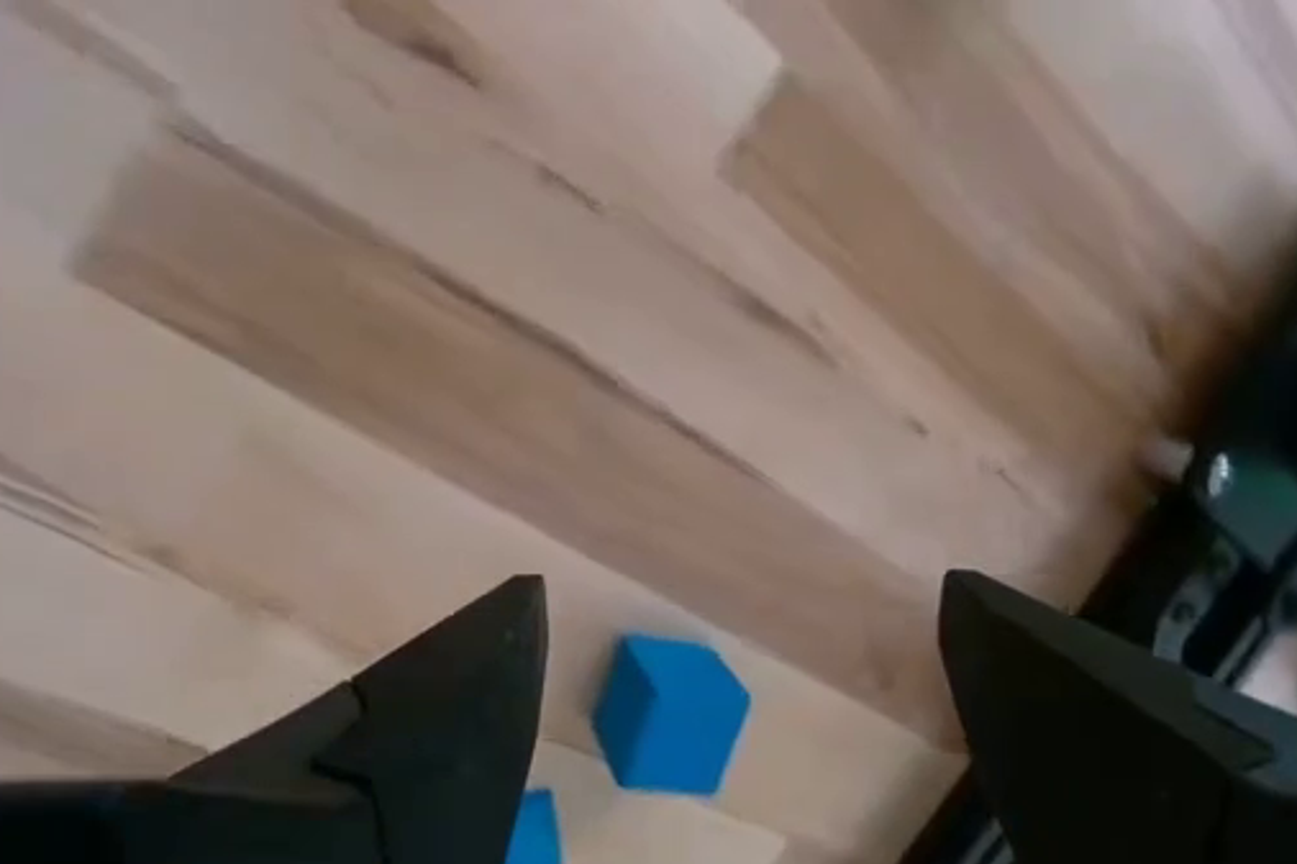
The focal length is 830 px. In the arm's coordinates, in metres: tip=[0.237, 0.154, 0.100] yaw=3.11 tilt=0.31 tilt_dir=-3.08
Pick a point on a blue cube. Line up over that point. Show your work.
Blue cube: pixel (670, 711)
Going straight down, the gripper lands at: (584, 400)
Gap right in the picture ≈ 0.014 m
Gap up in the picture ≈ -0.078 m
Picture right, in the arm's axes = (cos(yaw), sin(yaw)) = (cos(3.11), sin(3.11)) = (-1.000, 0.032)
Picture up, in the arm's axes = (-sin(yaw), cos(yaw)) = (-0.032, -1.000)
Move = gap right × picture right + gap up × picture up = 0.014 × (-1.000, 0.032) + (-0.078) × (-0.032, -1.000) = (-0.012, 0.078) m
Goal = tip + move = (0.237, 0.154) + (-0.012, 0.078) = (0.225, 0.232) m
Distance to move = √((-0.012)² + 0.078²) = 0.079 m
Lined up to begin with (within 0.02 m)? 0.079 ≥ 0.02, so no
